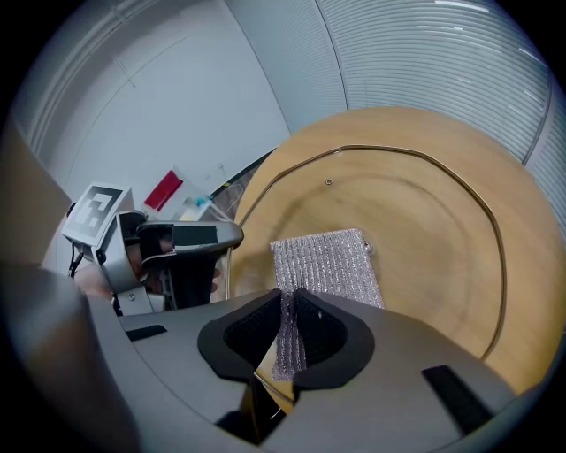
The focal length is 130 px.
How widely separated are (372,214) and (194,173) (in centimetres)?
221.1

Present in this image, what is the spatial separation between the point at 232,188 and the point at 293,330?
2105 mm

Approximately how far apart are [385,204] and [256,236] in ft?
0.724

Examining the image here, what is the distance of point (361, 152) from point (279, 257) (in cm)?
30.8

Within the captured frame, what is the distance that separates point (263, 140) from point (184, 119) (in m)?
1.103

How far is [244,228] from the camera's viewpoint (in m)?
0.262

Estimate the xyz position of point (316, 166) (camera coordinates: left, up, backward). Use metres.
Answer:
(-0.062, 0.137, -0.294)

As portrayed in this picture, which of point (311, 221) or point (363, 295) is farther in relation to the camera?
point (311, 221)

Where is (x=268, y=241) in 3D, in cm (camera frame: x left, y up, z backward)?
(3.5, -2.8, -22.1)

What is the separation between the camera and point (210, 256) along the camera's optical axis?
142 millimetres

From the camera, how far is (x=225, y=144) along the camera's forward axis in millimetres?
1575

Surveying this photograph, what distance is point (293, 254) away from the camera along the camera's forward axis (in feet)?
0.385

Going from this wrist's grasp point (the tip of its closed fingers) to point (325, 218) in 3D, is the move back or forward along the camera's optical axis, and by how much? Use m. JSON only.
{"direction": "forward", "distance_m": 0.100}

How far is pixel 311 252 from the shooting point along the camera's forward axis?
0.378 ft

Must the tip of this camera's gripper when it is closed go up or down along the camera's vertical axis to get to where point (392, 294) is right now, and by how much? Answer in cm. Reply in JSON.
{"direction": "down", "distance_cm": 2.4}

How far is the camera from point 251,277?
7.62 inches

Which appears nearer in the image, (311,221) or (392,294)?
(392,294)

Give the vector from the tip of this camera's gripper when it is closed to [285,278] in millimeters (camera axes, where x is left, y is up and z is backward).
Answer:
(-3, 7, -4)

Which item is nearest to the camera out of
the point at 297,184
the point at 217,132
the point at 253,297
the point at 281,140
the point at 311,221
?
the point at 253,297

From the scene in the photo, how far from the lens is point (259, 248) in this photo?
22.0 centimetres

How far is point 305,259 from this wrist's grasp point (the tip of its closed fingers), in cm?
3.2

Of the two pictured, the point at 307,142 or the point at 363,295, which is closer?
the point at 363,295

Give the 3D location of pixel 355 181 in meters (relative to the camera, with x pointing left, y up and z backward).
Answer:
(-0.122, 0.080, -0.225)

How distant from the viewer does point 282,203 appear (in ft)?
0.859

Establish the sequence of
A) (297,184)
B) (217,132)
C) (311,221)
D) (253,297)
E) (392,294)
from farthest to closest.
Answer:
1. (217,132)
2. (297,184)
3. (311,221)
4. (392,294)
5. (253,297)

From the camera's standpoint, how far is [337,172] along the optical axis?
0.257 meters

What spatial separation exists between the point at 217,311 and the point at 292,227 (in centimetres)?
16.8
